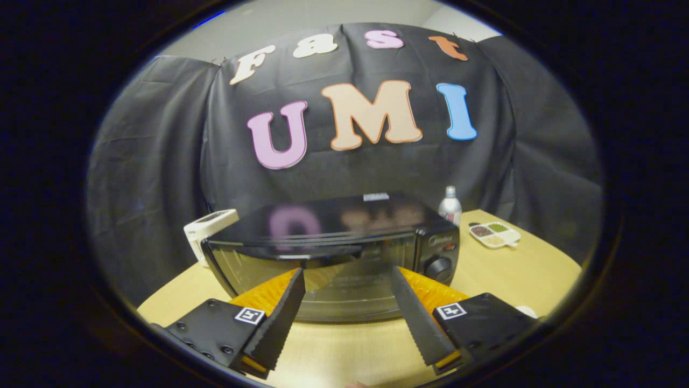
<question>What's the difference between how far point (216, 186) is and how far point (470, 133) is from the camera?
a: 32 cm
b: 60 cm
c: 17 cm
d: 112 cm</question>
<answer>c</answer>
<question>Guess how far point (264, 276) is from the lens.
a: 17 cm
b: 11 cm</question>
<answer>a</answer>
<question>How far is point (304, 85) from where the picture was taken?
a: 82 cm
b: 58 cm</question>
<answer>b</answer>
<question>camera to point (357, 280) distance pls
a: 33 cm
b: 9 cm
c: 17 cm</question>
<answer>c</answer>
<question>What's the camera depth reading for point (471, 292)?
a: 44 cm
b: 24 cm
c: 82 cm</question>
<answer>b</answer>
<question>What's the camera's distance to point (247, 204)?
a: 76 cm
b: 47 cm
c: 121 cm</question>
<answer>a</answer>
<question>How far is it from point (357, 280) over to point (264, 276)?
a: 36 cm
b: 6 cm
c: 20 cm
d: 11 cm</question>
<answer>d</answer>
